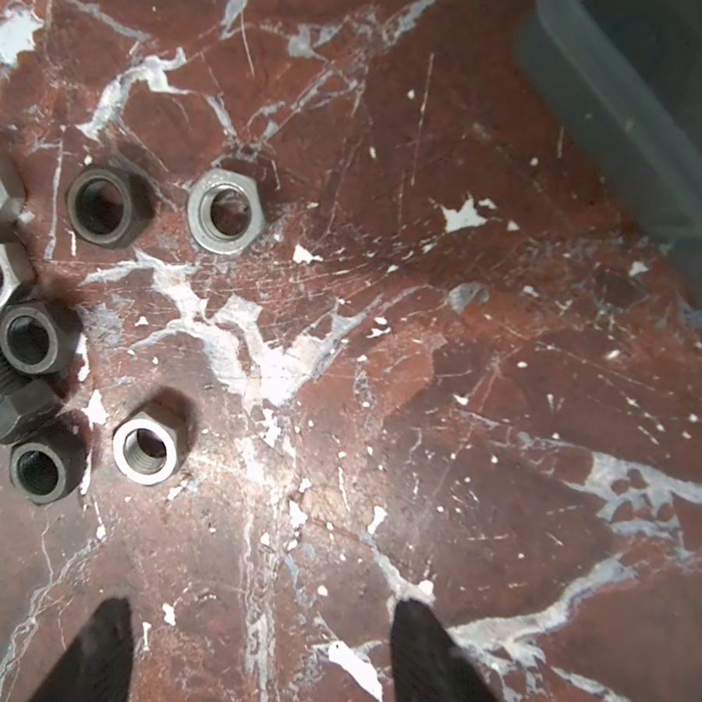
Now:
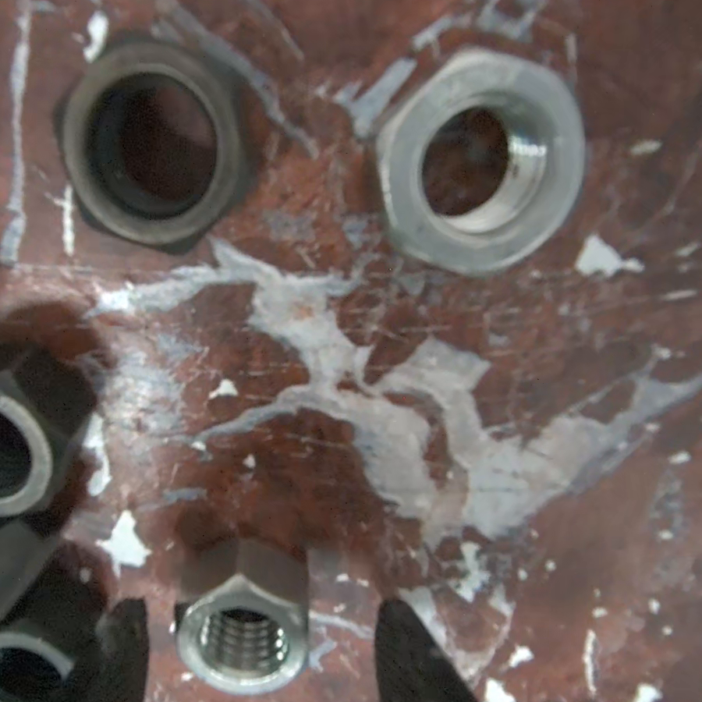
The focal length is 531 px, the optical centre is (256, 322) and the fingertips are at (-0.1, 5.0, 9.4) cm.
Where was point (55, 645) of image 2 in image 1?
[57, 453]
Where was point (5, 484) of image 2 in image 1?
[37, 358]
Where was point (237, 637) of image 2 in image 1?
[147, 457]
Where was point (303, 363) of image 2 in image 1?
[177, 308]
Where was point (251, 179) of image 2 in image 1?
[148, 221]
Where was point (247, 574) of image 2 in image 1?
[147, 412]
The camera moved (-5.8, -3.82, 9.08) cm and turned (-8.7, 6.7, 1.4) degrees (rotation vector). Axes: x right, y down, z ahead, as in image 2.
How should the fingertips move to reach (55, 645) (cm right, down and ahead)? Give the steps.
In image 1: (57, 453)
Lens distortion: small
Without the rotation = (57, 453) rotated by (8.7, -6.7, -1.4) degrees = (-8, 380)
Parallax in y = 380 - 645 = -265 px
Pixels from centre = 380 - 322 = 58 px
Depth = (focal length * move down - pixels from centre * move ahead) / parallax = (531 * (-3.82) - 58 * 9.08) / (-265) = (-2028.42 - 526.64) / (-265) = -2555.06 / (-265) = 9.6 cm
Right of the camera ~ -3.7 cm
Down from the camera ~ 5.5 cm
Offset = (right, down, depth) - fingertips = (-3.7, 5.5, 9.6) - (-0.1, 5.0, 9.4) = (-3.6, 0.5, 0.2) cm
Between the fingers? maybe
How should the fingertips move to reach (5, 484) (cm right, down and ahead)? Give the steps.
In image 1: (37, 358)
Lens distortion: small
Without the rotation = (37, 358) rotated by (8.7, -6.7, -1.4) degrees = (-40, 283)
Parallax in y = 283 - 484 = -201 px
Pixels from centre = 283 - 322 = -39 px
Depth = (focal length * move down - pixels from centre * move ahead) / parallax = (531 * (-3.82) - (-39) * 9.08) / (-201) = (-2028.42 - (-354.12)) / (-201) = -1674.3 / (-201) = 8.3 cm
Right of the camera ~ -3.9 cm
Down from the camera ~ 2.4 cm
Offset = (right, down, depth) - fingertips = (-3.9, 2.4, 8.3) - (-0.1, 5.0, 9.4) = (-3.8, -2.6, -1.1) cm
Between the fingers? no
